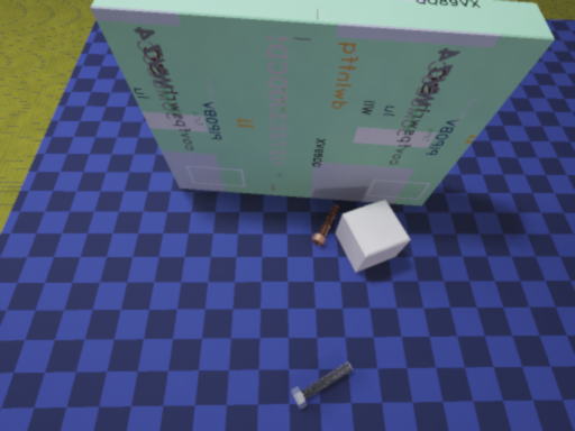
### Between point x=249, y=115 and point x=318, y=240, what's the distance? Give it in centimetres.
13 cm

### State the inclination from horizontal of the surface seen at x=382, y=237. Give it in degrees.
0°

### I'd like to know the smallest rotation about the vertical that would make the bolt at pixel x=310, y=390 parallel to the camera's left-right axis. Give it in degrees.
28°

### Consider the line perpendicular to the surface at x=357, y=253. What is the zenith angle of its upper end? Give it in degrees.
89°

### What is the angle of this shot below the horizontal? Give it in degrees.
62°

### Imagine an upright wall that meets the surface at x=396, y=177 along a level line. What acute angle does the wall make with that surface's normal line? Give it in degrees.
90°

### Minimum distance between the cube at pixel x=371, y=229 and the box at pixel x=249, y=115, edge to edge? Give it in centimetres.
2 cm

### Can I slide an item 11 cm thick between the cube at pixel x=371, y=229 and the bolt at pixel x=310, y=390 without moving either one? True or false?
false

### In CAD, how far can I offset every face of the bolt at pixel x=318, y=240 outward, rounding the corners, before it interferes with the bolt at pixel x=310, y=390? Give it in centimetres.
10 cm

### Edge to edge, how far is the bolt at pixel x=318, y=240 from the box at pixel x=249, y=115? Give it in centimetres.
1 cm

